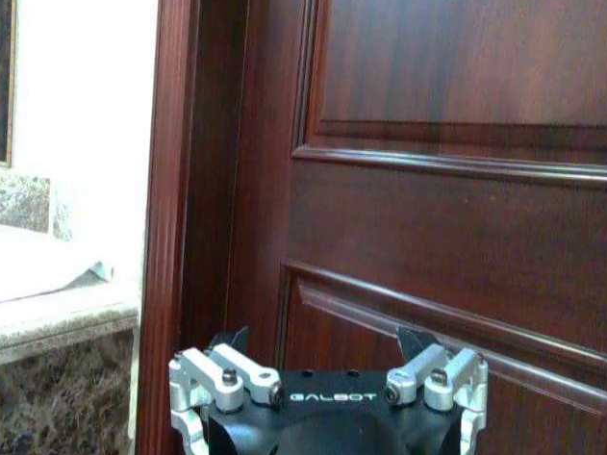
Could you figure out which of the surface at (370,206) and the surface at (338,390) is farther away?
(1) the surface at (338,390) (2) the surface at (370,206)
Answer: 2
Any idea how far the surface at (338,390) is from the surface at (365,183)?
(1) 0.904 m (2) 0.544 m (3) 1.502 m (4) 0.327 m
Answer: 4
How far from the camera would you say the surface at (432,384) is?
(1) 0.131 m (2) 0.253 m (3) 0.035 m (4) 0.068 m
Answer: 1
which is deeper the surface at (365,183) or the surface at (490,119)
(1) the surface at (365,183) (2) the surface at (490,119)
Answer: 1
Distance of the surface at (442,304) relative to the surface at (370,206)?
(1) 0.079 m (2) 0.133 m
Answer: 2
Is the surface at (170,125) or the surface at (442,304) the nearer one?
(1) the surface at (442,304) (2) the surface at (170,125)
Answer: 1
